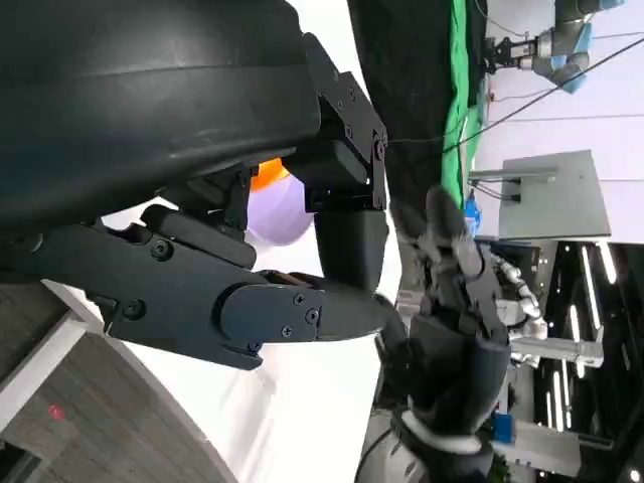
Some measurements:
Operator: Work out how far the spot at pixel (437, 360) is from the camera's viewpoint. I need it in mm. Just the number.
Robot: 235
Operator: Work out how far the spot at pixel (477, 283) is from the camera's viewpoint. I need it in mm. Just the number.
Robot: 226
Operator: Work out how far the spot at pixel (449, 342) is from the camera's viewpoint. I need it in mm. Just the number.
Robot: 229
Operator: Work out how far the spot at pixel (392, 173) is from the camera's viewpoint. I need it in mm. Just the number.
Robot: 1031
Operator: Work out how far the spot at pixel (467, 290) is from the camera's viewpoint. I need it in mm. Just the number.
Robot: 224
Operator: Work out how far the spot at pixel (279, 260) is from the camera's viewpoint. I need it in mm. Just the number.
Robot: 395
